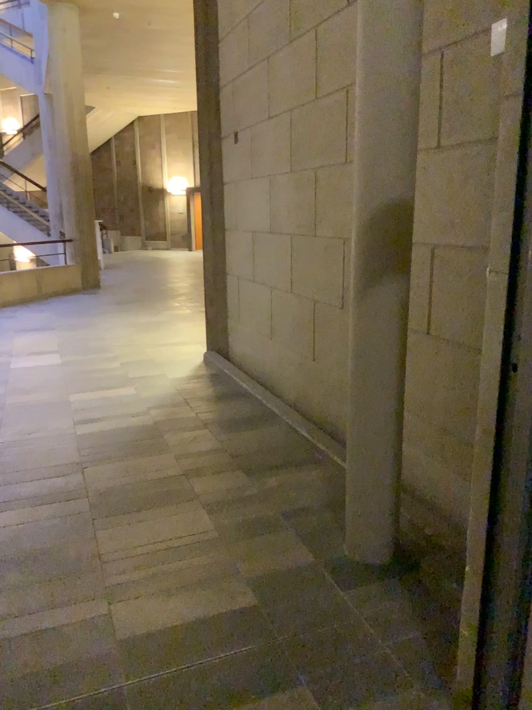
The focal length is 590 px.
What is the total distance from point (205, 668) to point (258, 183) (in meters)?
3.45

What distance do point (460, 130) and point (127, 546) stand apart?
2161mm

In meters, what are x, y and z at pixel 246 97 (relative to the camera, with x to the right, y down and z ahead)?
(-0.14, -1.94, 4.59)

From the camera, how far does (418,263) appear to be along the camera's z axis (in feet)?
8.53

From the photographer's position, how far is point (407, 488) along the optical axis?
2.72 m

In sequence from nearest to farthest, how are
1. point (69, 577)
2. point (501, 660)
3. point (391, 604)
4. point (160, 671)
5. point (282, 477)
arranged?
point (501, 660), point (160, 671), point (391, 604), point (69, 577), point (282, 477)

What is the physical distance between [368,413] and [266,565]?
0.74 m

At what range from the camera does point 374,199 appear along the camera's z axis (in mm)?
2051

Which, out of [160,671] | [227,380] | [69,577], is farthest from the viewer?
[227,380]

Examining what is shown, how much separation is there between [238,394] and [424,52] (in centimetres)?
286

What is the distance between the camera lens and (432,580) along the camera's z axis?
2.19m

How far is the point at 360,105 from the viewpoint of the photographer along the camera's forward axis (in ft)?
6.55

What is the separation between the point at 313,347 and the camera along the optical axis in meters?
3.77

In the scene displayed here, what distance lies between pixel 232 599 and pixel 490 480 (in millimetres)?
1106

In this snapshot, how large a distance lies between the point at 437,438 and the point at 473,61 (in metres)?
1.56

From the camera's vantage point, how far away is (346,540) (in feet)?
7.76

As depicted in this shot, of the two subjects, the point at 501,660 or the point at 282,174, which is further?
the point at 282,174

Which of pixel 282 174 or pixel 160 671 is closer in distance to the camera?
pixel 160 671

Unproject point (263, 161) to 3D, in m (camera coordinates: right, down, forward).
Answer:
(-0.01, -1.36, 4.31)

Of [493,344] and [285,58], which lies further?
[285,58]

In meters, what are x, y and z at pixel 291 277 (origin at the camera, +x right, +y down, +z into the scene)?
(0.18, -0.47, 4.00)

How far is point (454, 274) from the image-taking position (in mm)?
2449

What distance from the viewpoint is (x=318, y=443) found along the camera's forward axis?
3.58 m
